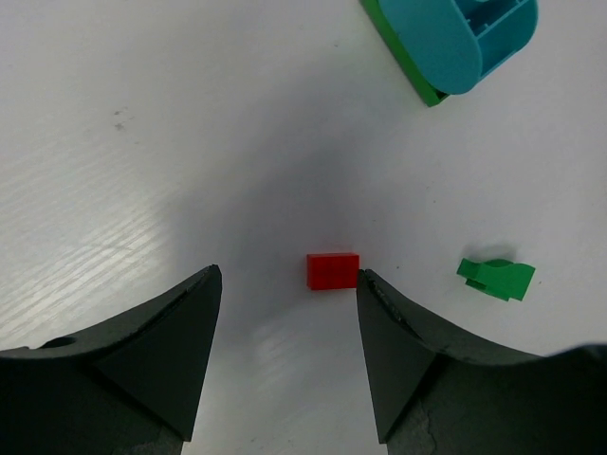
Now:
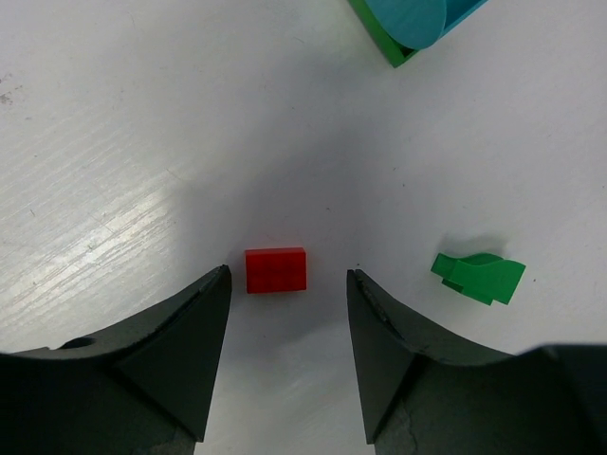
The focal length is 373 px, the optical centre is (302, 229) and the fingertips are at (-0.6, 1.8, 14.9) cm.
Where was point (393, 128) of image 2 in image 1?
[426, 155]
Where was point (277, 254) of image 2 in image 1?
[336, 257]
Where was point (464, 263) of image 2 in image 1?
[487, 265]
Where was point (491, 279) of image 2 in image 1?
[509, 279]
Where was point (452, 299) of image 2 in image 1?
[476, 297]
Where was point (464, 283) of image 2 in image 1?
[487, 283]
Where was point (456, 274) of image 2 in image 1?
[481, 275]
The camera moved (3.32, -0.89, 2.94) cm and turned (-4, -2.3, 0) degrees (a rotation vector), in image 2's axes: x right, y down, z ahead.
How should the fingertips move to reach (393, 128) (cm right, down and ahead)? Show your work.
In image 1: (426, 155)
Lens distortion: small
Corrected for the turn = (426, 155) rotated by (4, 2.3, 0) degrees = (445, 126)
Parallax in x = 445 - 393 = 52 px
Pixels from centre = 445 - 302 = 143 px
Depth = (focal length * move right - pixels from centre * move ahead) / parallax = (373 * 3.32 - 143 * 2.94) / 52 = (1238.36 - 420.42) / 52 = 817.94 / 52 = 15.7 cm
Right of the camera = (x - centre x) * depth / focal length = (393 - 302) * 15.7 / 373 = 3.8 cm
Down from the camera = (y - centre y) * depth / focal length = (128 - 229) * 15.7 / 373 = -4.3 cm
From the fingertips = (right, down, depth) - fingertips = (3.8, -4.3, 15.7) - (-0.6, 1.8, 14.9) = (4.4, -6.1, 0.8) cm
Between the fingers? no
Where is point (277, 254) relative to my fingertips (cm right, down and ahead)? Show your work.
In image 1: (336, 257)
Lens distortion: small
Corrected for the turn = (336, 257) rotated by (4, 2.3, 0) degrees = (351, 231)
Parallax in x = 351 - 277 = 74 px
Pixels from centre = 351 - 302 = 49 px
Depth = (focal length * move right - pixels from centre * move ahead) / parallax = (373 * 3.32 - 49 * 2.94) / 74 = (1238.36 - 144.06) / 74 = 1094.3 / 74 = 14.8 cm
Right of the camera = (x - centre x) * depth / focal length = (277 - 302) * 14.8 / 373 = -1.0 cm
Down from the camera = (y - centre y) * depth / focal length = (254 - 229) * 14.8 / 373 = 1.0 cm
From the fingertips = (right, down, depth) - fingertips = (-1.0, 1.0, 14.8) - (-0.6, 1.8, 14.9) = (-0.4, -0.8, -0.1) cm
Between the fingers? maybe
